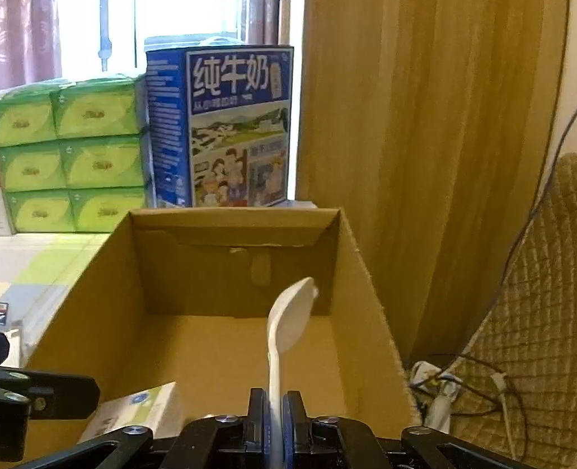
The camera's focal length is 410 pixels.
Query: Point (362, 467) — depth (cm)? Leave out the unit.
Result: 6.7
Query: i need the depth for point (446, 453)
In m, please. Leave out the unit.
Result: 0.075
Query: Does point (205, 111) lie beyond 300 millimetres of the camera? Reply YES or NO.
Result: YES
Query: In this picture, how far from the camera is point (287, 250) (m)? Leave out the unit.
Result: 0.415
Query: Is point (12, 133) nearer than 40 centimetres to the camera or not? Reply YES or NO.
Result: NO
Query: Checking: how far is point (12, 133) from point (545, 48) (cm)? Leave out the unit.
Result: 92.5
